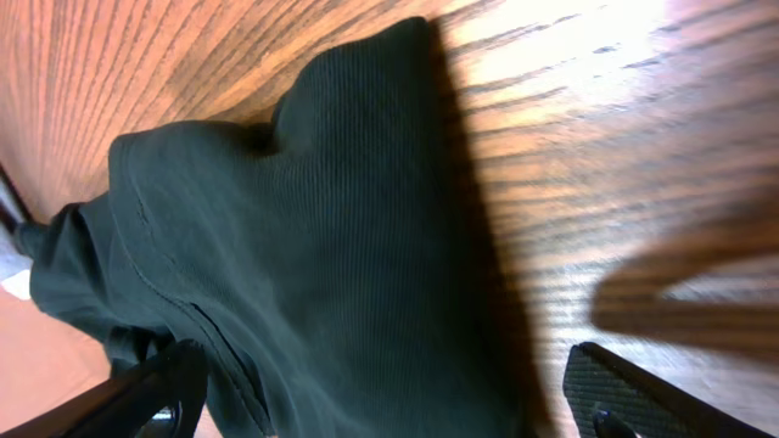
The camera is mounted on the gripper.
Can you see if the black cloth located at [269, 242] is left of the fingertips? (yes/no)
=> Yes.
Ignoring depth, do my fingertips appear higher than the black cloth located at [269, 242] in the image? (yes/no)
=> No.
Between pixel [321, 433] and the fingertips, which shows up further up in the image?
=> The fingertips.
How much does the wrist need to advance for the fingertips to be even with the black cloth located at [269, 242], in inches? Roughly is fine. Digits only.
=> 1
